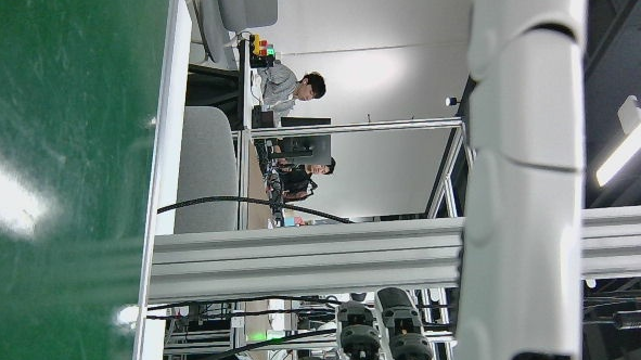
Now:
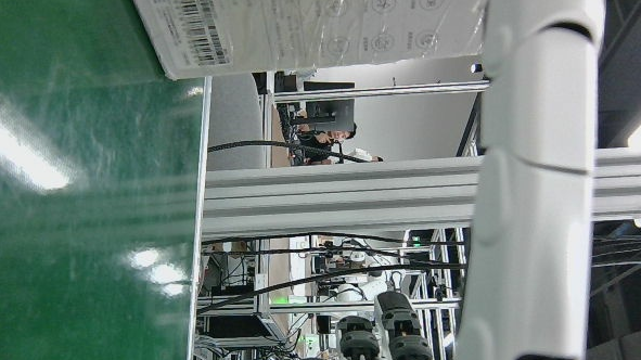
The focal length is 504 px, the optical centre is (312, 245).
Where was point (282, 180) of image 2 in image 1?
[248, 243]
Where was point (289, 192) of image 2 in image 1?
[254, 255]
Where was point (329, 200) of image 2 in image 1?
[294, 263]
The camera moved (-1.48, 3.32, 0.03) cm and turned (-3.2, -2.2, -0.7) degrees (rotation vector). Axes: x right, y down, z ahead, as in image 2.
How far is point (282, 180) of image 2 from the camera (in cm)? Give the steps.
In image 1: (248, 243)
Lens distortion: small
Without the rotation = (248, 243) rotated by (3.2, 2.2, 0.7) degrees = (268, 214)
Disparity in y = 214 - 180 = 34 px
Pixels from centre = 214 - 245 = -31 px
Depth = (focal length * move down - pixels from centre * move ahead) / disparity = (504 * 3.32 - (-31) * 0.03) / 34 = (1673.28 - (-0.93)) / 34 = 1674.21 / 34 = 49.2 cm
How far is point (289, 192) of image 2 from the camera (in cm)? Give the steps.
In image 1: (254, 255)
Lens distortion: small
Without the rotation = (254, 255) rotated by (3.2, 2.2, 0.7) degrees = (274, 226)
Disparity in y = 226 - 192 = 34 px
Pixels from centre = 226 - 245 = -19 px
Depth = (focal length * move down - pixels from centre * move ahead) / disparity = (504 * 3.32 - (-19) * 0.03) / 34 = (1673.28 - (-0.57)) / 34 = 1673.85 / 34 = 49.2 cm
